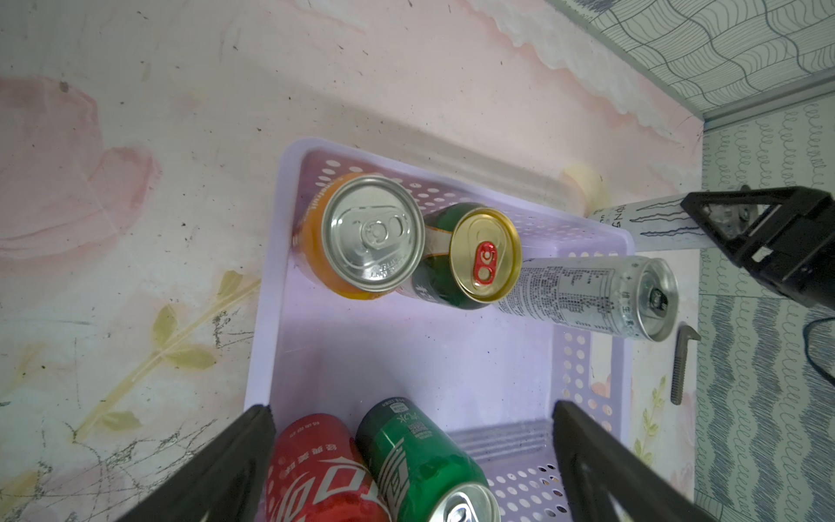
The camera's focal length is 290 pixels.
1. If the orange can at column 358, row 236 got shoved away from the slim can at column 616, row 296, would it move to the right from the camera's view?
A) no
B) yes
A
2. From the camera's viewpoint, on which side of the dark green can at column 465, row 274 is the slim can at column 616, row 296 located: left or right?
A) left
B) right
B
